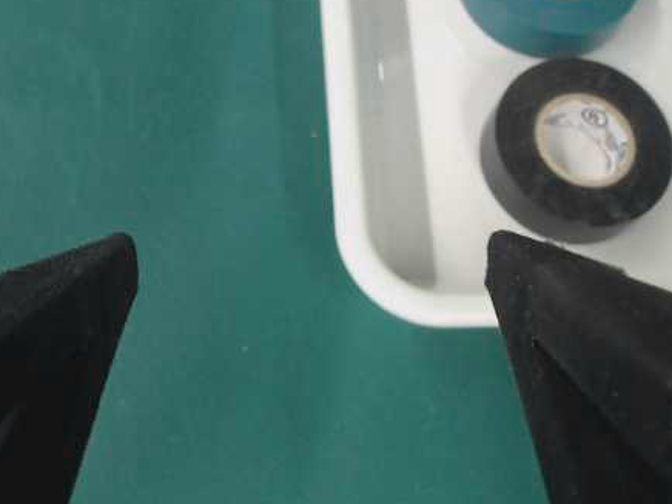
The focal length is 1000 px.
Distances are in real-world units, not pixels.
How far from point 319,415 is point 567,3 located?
0.181 meters

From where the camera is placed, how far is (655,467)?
0.311 ft

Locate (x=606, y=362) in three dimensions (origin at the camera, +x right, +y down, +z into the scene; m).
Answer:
(0.028, 0.012, 0.105)

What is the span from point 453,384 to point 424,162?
8.2 cm

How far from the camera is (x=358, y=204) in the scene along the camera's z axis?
312 mm

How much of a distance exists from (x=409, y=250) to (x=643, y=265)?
0.086 m

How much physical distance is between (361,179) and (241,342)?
0.219 ft

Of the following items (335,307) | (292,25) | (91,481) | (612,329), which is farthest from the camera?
(292,25)

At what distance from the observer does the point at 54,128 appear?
34.6 cm

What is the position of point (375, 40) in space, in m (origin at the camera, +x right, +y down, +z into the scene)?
(0.015, -0.080, 0.378)

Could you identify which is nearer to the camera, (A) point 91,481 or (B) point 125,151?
(A) point 91,481

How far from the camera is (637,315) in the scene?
10.9 cm

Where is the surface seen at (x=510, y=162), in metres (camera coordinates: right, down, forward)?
(0.061, -0.031, 0.348)

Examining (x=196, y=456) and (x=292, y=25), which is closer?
(x=196, y=456)

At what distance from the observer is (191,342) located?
12.85 inches

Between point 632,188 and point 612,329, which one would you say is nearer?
point 612,329

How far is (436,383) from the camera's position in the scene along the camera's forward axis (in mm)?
334

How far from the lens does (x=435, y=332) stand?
341 mm

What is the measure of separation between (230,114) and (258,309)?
0.241ft

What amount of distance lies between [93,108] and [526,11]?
163 millimetres

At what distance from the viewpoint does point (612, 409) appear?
10.4cm

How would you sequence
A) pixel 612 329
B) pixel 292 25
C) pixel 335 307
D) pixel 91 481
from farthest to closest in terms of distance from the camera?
pixel 292 25 > pixel 335 307 > pixel 91 481 > pixel 612 329

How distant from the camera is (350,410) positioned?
0.326 m
